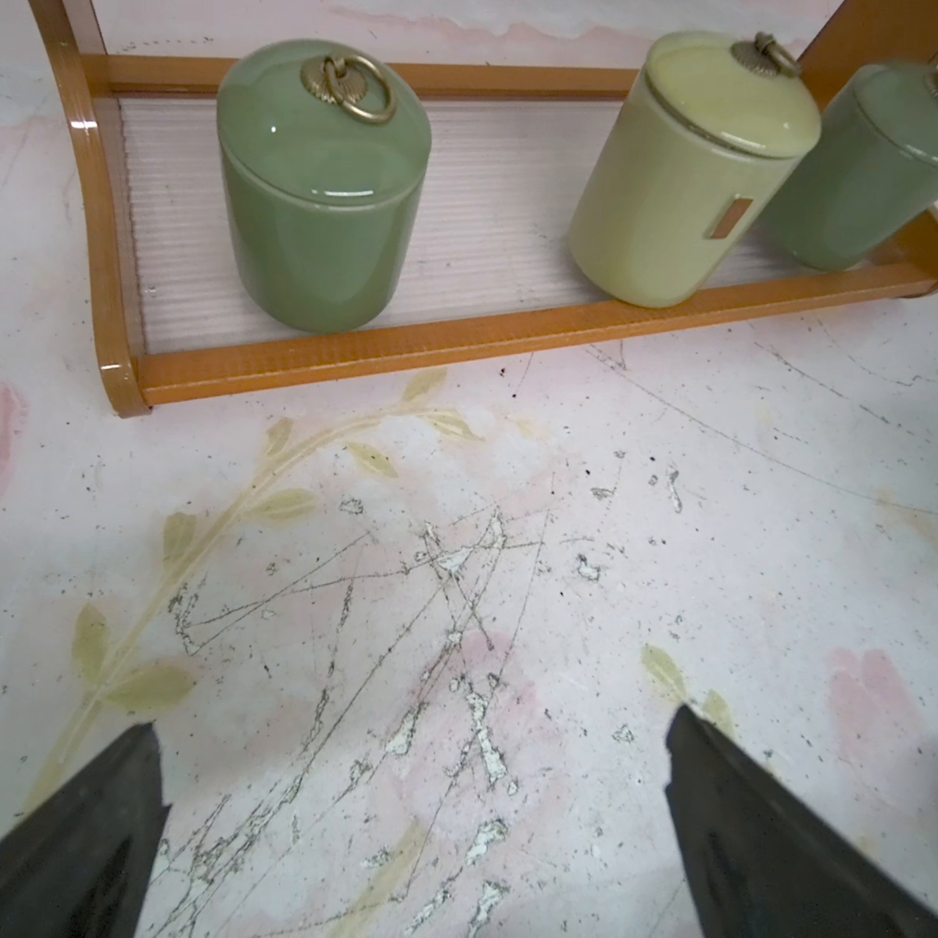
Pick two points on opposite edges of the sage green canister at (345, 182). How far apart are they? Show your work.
Physical span ≈ 6.9 cm
Edges: (227, 196), (425, 173)
Span in the image = sqrt((425 - 227)^2 + (196 - 173)^2) = 199 px
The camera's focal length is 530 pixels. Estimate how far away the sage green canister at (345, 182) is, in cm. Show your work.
Distance from the camera = focal length * physical span / span in the image = 530 * 6.9 / 199 = 18.4 cm
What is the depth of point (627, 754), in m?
0.217
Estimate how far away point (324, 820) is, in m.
0.187
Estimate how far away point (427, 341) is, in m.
0.243
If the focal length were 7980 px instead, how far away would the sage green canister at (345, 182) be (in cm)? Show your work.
Distance from the camera = focal length * physical span / span in the image = 7980 * 6.9 / 199 = 276.7 cm
